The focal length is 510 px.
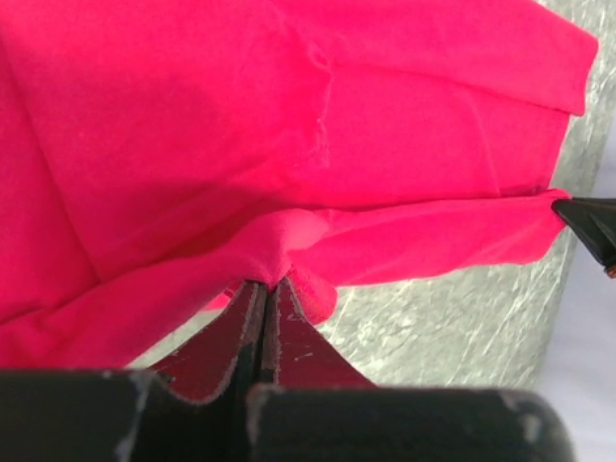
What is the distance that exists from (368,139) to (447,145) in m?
0.101

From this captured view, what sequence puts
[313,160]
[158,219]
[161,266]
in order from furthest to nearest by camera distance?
[313,160]
[158,219]
[161,266]

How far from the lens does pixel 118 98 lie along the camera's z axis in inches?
9.48

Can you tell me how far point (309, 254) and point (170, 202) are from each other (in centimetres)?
10.6

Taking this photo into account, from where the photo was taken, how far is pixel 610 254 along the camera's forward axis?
20.65 inches

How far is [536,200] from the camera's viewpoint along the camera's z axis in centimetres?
53.8

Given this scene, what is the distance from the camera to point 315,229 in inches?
13.06

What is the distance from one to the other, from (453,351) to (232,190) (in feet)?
1.174

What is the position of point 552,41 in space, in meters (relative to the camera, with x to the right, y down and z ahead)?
(0.235, -0.182, 0.493)

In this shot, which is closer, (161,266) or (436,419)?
(436,419)

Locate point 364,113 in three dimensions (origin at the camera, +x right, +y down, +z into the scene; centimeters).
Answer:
(3.9, -8.2, 35.8)

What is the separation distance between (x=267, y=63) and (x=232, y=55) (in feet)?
0.076

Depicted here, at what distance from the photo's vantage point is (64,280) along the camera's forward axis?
0.831ft

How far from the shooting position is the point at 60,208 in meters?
0.241

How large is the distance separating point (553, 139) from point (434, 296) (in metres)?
0.228

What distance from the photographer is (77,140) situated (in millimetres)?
234

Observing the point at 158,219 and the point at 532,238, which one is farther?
the point at 532,238

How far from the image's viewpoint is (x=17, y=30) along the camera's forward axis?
0.203m

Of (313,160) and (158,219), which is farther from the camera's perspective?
(313,160)

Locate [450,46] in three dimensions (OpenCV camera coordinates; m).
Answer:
(0.109, -0.141, 0.392)

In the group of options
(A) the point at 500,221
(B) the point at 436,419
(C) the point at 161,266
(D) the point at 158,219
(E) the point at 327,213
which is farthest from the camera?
(A) the point at 500,221

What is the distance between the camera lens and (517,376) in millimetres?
696

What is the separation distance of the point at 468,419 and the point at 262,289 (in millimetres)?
99
